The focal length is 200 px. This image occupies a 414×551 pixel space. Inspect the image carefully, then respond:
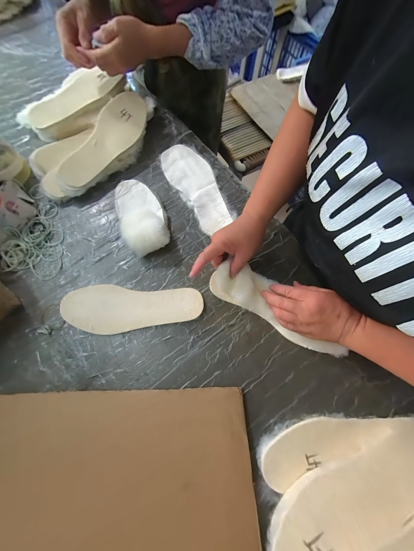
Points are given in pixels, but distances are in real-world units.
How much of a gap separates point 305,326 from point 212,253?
7.41 inches

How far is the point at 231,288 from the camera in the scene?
363 mm

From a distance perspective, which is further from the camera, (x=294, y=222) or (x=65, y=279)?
(x=294, y=222)

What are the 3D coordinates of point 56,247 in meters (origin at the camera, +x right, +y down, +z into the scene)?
(-0.310, -0.059, 0.422)

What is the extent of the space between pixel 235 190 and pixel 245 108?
0.611 m

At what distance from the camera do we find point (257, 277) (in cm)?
38.9

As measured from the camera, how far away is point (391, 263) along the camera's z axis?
0.183m

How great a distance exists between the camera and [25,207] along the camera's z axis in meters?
0.423

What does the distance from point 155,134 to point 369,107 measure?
500mm

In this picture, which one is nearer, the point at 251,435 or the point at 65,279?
the point at 251,435

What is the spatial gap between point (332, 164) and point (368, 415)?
38.1 cm

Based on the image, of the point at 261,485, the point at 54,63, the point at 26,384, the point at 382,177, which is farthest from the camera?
the point at 54,63

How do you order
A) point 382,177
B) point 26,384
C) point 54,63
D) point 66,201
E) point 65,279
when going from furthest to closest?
point 54,63
point 66,201
point 65,279
point 26,384
point 382,177

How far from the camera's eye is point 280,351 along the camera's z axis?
36.7cm

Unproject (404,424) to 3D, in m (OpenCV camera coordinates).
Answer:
(0.301, 0.227, 0.312)

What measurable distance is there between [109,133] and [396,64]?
1.620 ft

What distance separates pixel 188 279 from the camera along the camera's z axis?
15.99 inches

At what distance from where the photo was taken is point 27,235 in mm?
420

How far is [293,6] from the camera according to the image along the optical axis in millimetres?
1126

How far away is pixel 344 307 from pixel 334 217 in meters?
0.154

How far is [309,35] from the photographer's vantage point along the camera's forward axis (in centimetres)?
120.8

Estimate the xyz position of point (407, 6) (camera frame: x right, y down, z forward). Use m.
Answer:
(0.145, -0.194, 0.148)

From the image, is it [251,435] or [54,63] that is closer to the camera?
[251,435]
